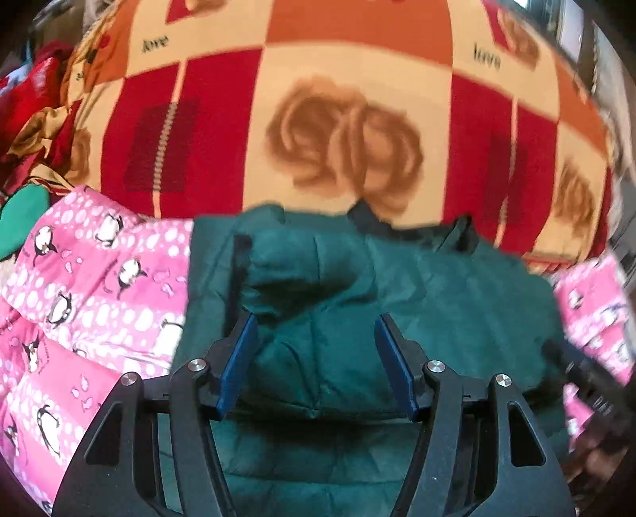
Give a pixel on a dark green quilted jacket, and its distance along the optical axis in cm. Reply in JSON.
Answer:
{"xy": [437, 302], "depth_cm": 17.0}

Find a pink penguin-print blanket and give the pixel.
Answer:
(99, 286)

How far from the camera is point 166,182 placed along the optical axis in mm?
284

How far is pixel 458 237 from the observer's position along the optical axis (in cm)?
28.2

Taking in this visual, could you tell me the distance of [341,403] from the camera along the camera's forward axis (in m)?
0.129

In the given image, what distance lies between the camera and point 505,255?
0.931 feet

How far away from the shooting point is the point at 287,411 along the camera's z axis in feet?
0.438

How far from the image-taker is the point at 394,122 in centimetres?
26.2

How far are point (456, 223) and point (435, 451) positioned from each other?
0.317 meters

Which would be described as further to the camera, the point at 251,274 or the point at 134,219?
the point at 134,219

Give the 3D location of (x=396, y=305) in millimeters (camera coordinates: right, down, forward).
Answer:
(59, 32, 169)

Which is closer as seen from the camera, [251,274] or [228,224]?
[251,274]

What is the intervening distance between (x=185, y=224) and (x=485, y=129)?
43.8 centimetres

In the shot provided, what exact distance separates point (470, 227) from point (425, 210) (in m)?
0.069

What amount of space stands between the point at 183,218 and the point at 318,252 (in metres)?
0.229

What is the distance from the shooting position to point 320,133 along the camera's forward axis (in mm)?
268

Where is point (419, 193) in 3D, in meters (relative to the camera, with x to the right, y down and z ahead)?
(0.136, -0.088, 0.291)

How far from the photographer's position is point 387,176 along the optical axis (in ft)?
0.936

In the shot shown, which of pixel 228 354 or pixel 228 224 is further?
pixel 228 224
